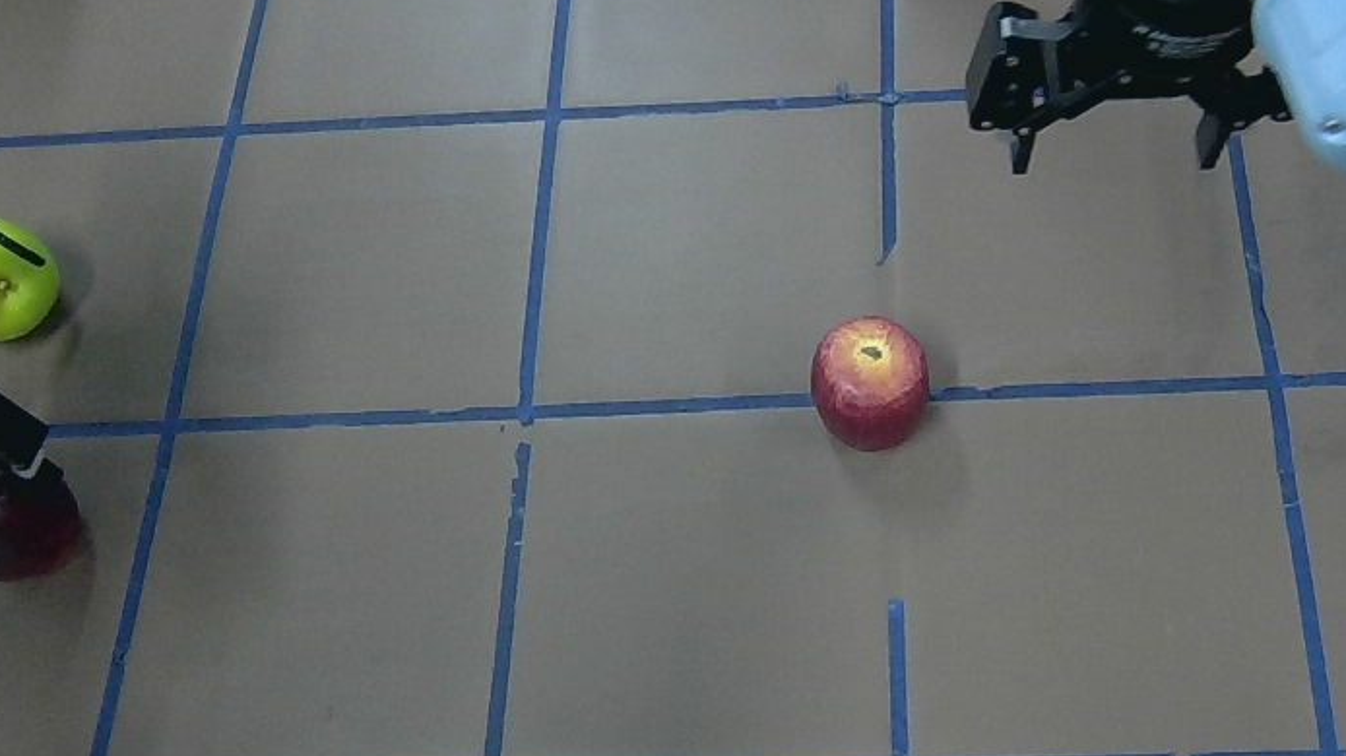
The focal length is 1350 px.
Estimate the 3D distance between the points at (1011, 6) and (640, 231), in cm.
43.7
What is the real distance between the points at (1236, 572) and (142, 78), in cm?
88.0
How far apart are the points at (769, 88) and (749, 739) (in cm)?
47.1
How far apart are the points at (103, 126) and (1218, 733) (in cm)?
90.2
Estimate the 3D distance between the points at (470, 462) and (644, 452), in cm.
11.4
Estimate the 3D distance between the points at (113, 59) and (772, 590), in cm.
67.7
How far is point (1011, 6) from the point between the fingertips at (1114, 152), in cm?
12.0
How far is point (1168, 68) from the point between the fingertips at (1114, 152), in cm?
12.8
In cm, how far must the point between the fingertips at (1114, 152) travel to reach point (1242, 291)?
27.4
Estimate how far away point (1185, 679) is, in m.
0.798
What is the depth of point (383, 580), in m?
0.854
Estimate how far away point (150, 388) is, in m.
0.913
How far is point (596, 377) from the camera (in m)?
0.903
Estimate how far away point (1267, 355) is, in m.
0.880
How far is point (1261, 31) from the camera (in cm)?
38.1
